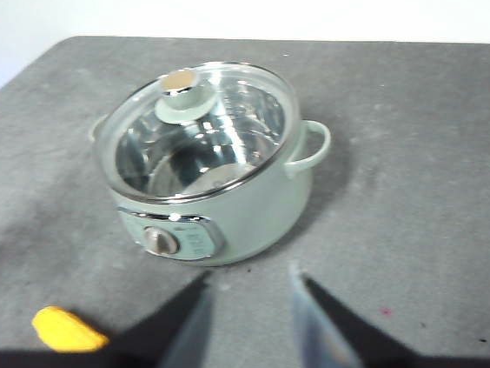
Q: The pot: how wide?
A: ~9.6 inches
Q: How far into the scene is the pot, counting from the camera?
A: ~15.3 inches
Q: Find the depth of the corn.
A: ~17.0 inches
